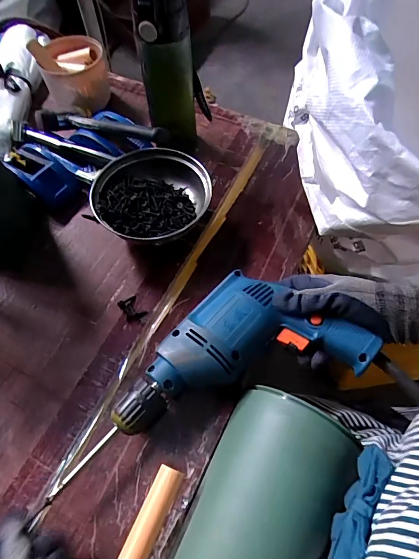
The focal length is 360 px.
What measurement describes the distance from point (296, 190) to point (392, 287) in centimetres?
24.3

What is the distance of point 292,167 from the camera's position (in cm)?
56.8

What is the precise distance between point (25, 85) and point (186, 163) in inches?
14.84

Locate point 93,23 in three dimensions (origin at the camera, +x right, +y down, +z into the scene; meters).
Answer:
(-0.364, -0.807, 1.147)

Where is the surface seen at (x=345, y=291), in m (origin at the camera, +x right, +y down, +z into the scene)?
(0.136, 0.012, 0.366)

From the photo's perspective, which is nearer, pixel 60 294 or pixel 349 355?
pixel 349 355

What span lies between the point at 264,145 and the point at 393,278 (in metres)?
0.30

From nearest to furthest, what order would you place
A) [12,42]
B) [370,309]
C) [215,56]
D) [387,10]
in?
[370,309] → [387,10] → [12,42] → [215,56]

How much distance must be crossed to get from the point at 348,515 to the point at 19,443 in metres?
0.32

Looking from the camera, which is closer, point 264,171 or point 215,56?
point 264,171

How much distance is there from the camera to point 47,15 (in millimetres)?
2270

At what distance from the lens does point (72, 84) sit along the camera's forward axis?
606 millimetres

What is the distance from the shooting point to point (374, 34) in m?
0.38

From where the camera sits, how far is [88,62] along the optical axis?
61.7 cm

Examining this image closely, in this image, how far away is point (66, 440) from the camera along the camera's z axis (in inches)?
15.06

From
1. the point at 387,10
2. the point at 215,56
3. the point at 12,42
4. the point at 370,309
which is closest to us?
the point at 370,309

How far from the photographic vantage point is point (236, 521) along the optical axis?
0.30 m

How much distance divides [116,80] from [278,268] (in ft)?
1.70

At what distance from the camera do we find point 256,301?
38.8cm

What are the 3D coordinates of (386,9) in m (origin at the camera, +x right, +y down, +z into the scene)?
(0.210, -0.321, 0.434)

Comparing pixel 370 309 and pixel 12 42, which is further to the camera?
pixel 12 42

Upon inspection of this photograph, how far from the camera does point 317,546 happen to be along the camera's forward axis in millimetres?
306

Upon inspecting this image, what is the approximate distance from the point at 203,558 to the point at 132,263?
33.0 cm
